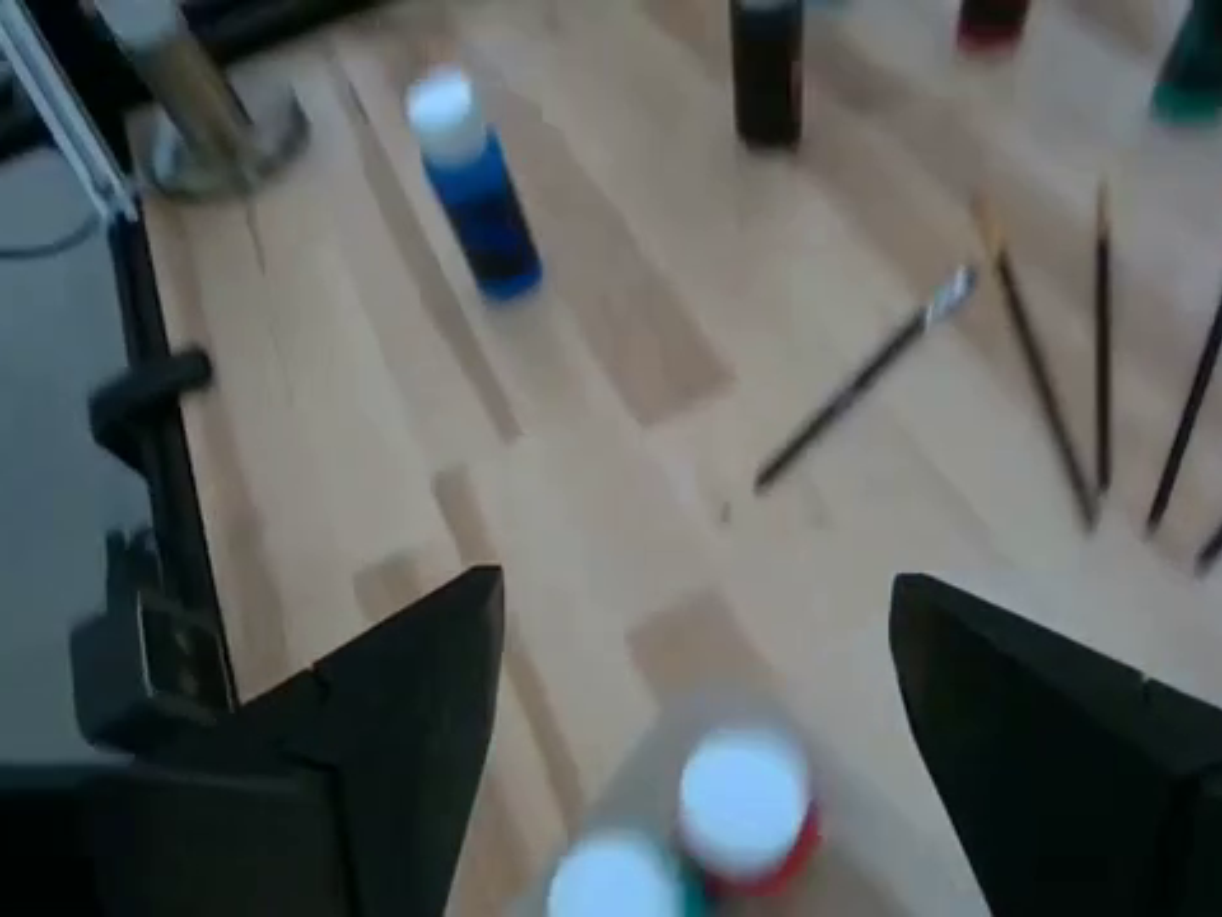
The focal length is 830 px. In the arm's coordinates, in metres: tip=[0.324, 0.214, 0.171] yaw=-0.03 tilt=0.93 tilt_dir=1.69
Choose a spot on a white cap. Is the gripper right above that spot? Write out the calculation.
White cap: pixel (744, 796)
Going straight down, the gripper lands at: (749, 752)
Gap right in the picture ≈ -0.002 m
Gap up in the picture ≈ -0.009 m
Picture right, in the arm's axes = (cos(yaw), sin(yaw)) = (cos(-0.03), sin(-0.03)) = (1.000, -0.030)
Picture up, in the arm's axes = (-sin(yaw), cos(yaw)) = (0.030, 1.000)
Move = gap right * picture right + gap up * picture up = -0.002 * (1.000, -0.030) + (-0.009) * (0.030, 1.000) = (-0.002, -0.009) m
New position = tip + move = (0.324, 0.214) + (-0.002, -0.009) = (0.322, 0.205) m
Length of the move = sqrt((-0.002)^2 + (-0.009)^2) = 0.009 m
Lined up (within 0.02 m)? 0.009 < 0.02, so yes
